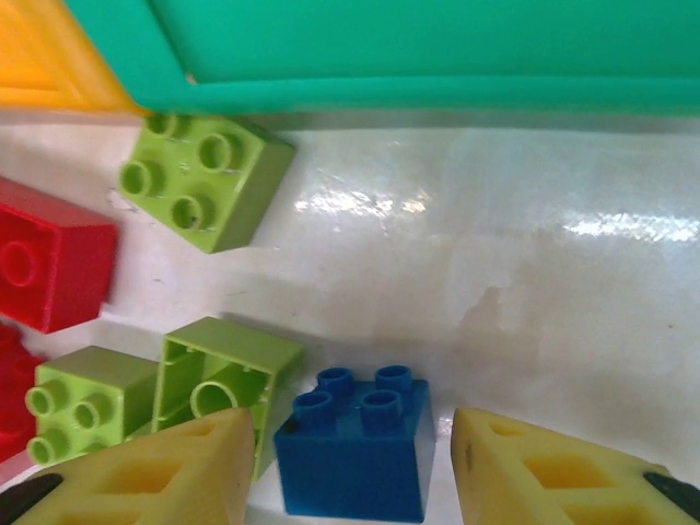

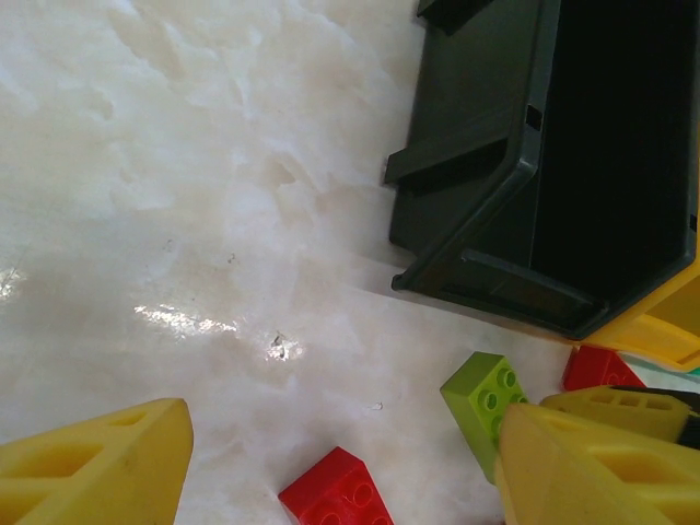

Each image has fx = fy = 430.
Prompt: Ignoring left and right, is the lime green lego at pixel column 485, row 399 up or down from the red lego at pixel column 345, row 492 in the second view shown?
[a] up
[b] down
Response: a

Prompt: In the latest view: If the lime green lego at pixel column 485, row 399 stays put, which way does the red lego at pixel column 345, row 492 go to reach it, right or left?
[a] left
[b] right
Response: b

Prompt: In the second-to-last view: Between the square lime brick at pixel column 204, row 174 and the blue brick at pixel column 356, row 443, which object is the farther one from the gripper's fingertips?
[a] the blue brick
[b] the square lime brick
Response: b

